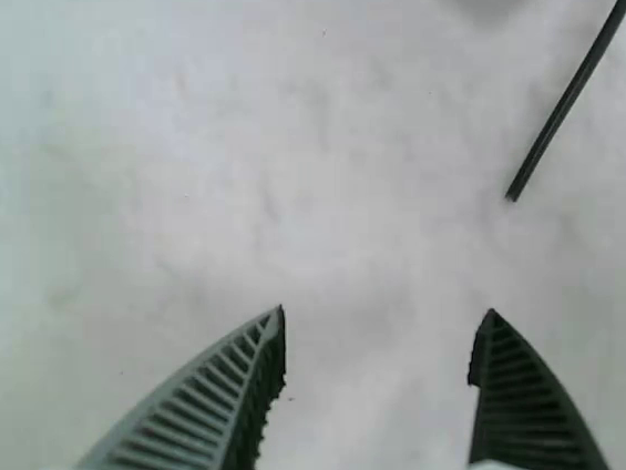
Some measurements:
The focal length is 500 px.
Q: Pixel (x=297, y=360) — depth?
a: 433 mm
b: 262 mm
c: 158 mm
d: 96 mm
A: c
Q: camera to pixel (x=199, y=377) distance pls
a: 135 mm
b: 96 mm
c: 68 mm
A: b
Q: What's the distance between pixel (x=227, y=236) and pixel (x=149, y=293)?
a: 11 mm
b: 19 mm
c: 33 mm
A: c
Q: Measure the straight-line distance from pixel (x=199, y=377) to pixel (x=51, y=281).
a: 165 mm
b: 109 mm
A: b
